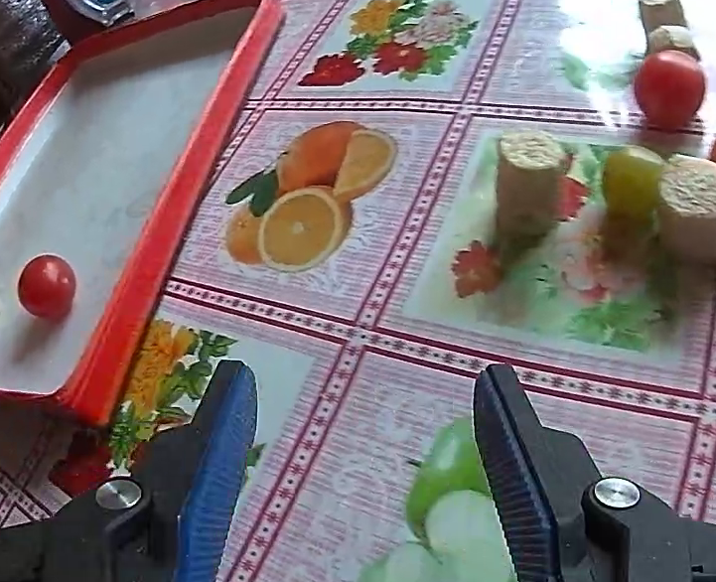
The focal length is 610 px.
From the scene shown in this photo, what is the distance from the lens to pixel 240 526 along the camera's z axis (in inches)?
7.77

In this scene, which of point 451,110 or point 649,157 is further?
point 451,110

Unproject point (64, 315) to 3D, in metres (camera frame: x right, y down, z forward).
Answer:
(-0.151, 0.016, 0.291)

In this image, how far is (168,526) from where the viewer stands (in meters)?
0.078

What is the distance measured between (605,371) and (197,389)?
15.2cm

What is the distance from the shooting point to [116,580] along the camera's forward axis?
0.067 m

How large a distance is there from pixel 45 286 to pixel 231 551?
0.533 feet

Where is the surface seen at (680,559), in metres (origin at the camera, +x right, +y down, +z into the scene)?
(0.041, 0.036, 0.065)

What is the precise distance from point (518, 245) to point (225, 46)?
27.1 cm

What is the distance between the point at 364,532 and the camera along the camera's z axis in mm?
183

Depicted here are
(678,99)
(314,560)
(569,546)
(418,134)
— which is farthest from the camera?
(418,134)

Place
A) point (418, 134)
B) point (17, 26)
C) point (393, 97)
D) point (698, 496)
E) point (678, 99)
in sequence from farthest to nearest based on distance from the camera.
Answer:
point (17, 26), point (393, 97), point (418, 134), point (678, 99), point (698, 496)

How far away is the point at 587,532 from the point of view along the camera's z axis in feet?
0.251

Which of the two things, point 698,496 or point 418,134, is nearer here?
point 698,496

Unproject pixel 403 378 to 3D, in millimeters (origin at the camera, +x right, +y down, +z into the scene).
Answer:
(16, 30, 209)

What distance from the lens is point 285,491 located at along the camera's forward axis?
0.200 m

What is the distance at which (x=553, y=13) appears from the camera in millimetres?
294

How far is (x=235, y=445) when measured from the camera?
10.7cm

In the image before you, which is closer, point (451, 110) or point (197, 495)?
point (197, 495)

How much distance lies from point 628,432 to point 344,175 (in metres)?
0.169

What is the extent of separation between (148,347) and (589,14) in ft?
0.906

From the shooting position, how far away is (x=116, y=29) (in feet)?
1.408

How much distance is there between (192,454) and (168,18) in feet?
1.328
